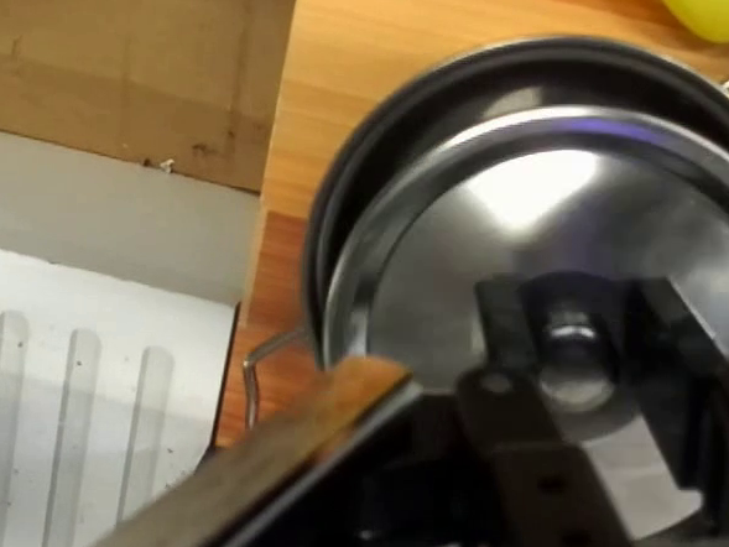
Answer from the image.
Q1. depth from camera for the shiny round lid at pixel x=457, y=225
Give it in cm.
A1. 16.9 centimeters

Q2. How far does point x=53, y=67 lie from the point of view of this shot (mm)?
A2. 343 millimeters

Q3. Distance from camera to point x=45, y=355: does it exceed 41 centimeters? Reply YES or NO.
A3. NO

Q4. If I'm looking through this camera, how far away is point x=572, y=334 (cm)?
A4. 15.8 centimeters

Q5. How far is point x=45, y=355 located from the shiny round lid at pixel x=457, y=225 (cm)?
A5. 12.9 centimeters

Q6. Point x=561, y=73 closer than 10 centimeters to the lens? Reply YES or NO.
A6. NO

